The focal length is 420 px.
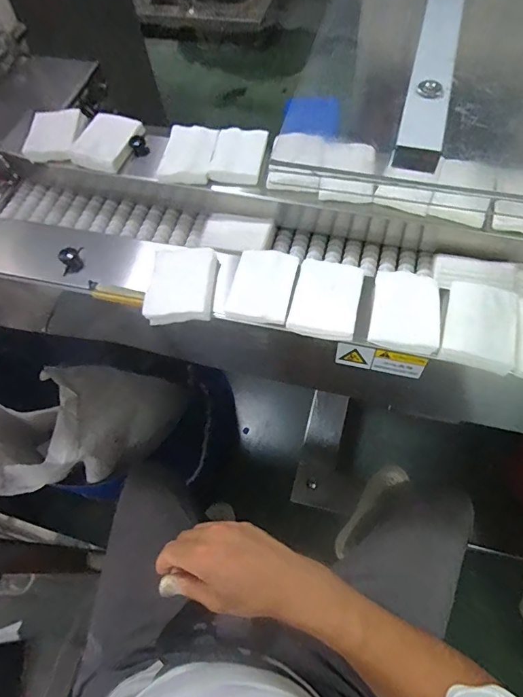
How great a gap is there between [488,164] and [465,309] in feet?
0.700

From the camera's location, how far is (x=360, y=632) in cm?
35.2

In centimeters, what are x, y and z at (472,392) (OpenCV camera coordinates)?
(45.4, 9.7, 86.9)

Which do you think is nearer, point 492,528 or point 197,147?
point 197,147

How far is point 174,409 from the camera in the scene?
0.925m

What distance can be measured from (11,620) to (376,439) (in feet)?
3.098

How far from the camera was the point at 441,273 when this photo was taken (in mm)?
560

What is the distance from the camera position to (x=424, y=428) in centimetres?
109.4

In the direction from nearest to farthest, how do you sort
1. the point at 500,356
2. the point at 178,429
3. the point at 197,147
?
the point at 500,356 → the point at 197,147 → the point at 178,429

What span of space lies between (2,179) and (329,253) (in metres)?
0.553

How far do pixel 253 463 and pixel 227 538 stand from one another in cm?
100.2

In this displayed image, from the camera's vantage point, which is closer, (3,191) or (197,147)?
(197,147)

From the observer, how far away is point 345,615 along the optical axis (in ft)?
1.180

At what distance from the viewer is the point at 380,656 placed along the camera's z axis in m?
0.340

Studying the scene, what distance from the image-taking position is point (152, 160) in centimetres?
66.1

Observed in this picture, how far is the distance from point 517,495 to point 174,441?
881mm

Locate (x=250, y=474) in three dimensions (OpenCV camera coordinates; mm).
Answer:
(-33, 420, 1368)

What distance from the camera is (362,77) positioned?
603 mm

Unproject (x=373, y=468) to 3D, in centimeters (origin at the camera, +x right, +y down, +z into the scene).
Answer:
(31.6, 33.9, 114.1)

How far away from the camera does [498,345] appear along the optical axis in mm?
431

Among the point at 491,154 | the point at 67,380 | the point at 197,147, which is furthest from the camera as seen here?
the point at 67,380

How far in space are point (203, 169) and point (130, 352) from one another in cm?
43.4

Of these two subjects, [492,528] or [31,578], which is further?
[492,528]
